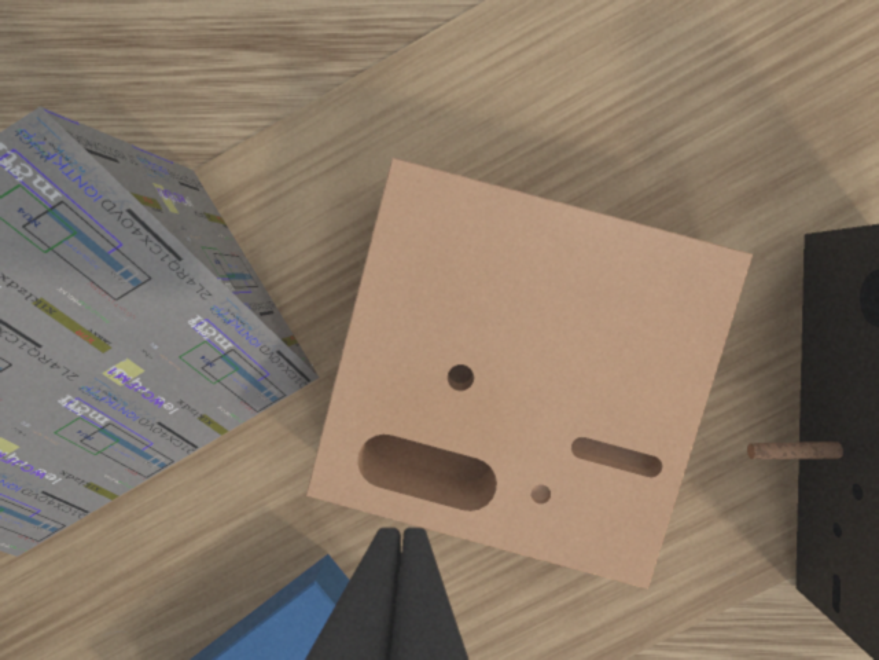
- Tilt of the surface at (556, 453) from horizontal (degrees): 0 degrees
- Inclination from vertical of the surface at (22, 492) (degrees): 48 degrees
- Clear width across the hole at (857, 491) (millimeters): 6mm
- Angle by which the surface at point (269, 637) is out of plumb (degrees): 90 degrees
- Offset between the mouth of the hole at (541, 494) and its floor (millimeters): 3mm
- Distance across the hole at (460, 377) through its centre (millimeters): 9mm
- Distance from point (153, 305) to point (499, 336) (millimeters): 114mm
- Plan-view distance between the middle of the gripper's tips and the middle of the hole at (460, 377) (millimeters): 32mm
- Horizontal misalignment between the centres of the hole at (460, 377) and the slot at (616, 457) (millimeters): 59mm
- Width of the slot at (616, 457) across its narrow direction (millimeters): 8mm
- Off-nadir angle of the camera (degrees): 5 degrees
